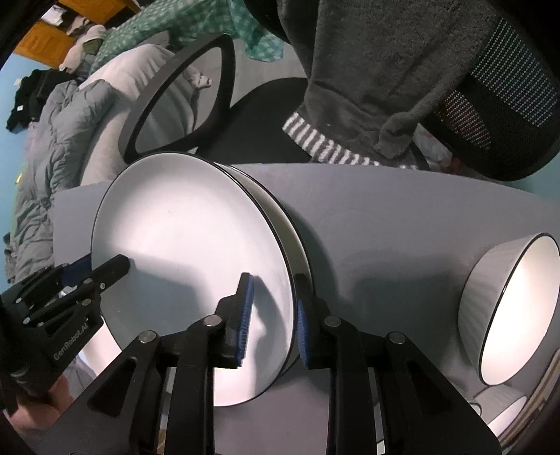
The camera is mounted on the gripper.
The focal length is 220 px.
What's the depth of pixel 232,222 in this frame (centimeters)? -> 12.3
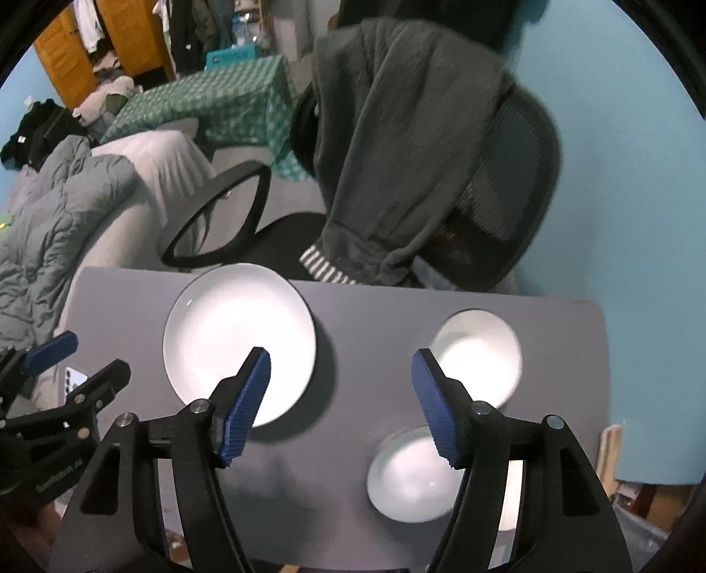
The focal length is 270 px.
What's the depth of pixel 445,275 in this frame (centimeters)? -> 48.6
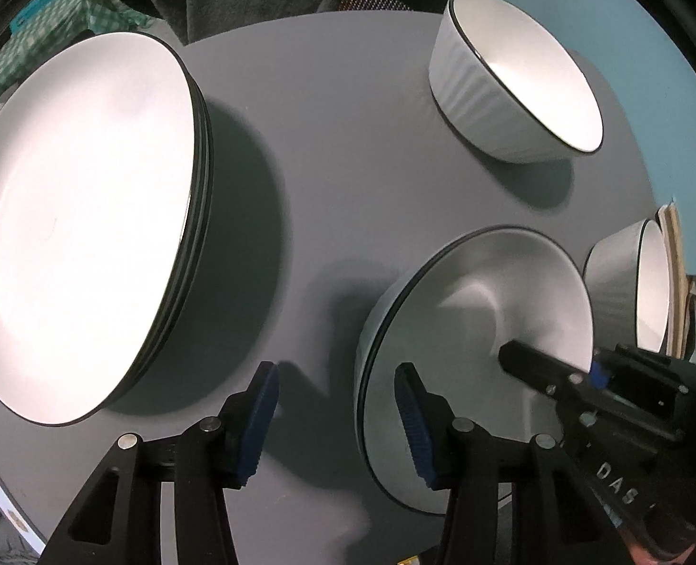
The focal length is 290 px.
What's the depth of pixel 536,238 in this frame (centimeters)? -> 11.4
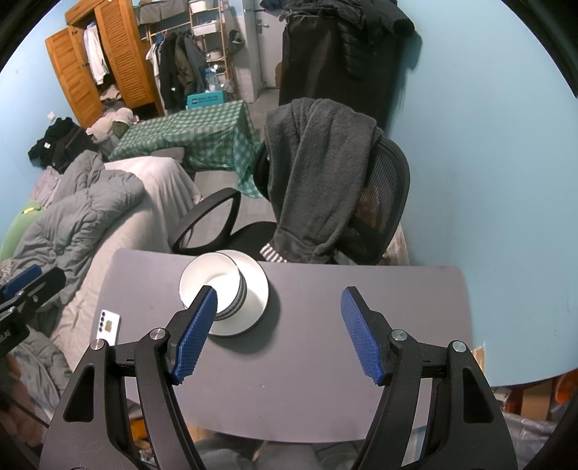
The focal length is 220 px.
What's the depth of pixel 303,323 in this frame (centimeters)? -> 40.3
